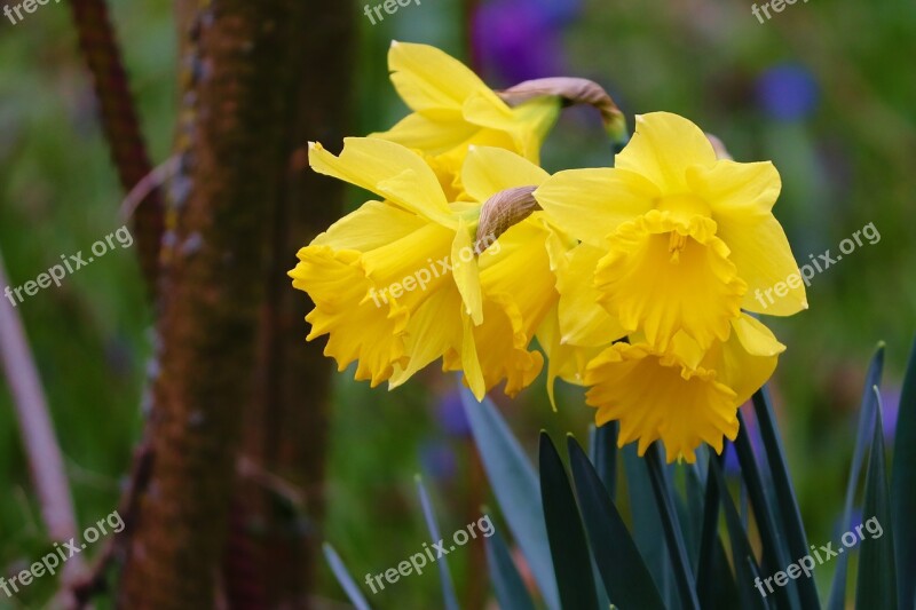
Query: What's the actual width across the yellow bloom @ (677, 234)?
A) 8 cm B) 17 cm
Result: A)
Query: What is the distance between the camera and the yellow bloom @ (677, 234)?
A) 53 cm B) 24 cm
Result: A)
